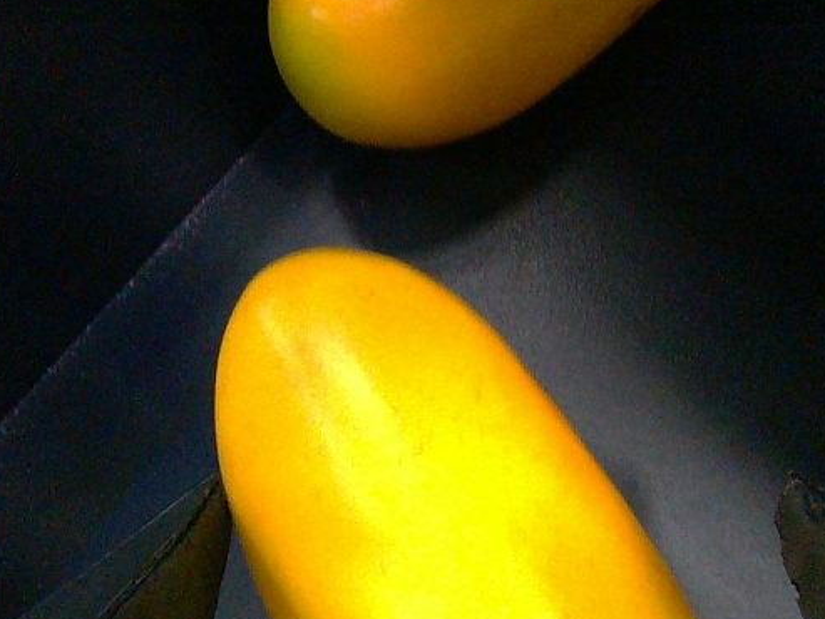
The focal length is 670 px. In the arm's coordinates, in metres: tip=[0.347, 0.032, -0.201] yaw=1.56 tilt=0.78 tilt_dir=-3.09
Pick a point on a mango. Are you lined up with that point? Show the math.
Mango: at (437, 521)
Where the gripper would land, going straight down: (487, 493)
Offset right in the image ≈ -0.007 m
Offset up in the image ≈ -0.004 m
Image right, in the arm's axes = (cos(yaw), sin(yaw)) = (cos(1.56), sin(1.56)) = (0.011, 1.000)
Image up, in the arm's axes = (-sin(yaw), cos(yaw)) = (-1.000, 0.011)
Move = offset right · image right + offset up · image up = -0.007 · (0.011, 1.000) + (-0.004) · (-1.000, 0.011) = (0.004, -0.007) m
Target = tip + move = (0.347, 0.032) + (0.004, -0.007) = (0.351, 0.025) m
Length of the move = √(0.004² + (-0.007)²) = 0.008 m
Lined up (within 0.02 m)? 0.008 < 0.02, so yes
